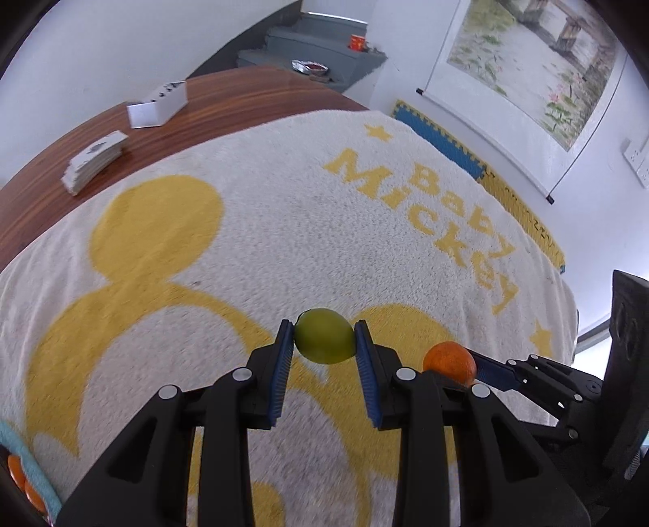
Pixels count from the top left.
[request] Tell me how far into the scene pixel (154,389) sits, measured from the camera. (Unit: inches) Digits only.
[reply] 5.2
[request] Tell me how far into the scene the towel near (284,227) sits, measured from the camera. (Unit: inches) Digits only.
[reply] 9.0
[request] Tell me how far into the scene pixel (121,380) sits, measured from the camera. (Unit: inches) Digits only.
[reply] 5.0
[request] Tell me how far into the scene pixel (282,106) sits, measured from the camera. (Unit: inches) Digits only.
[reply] 15.0
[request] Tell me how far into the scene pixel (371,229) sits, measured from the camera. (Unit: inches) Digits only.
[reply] 9.7
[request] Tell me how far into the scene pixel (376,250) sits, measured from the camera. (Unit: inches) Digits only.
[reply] 9.2
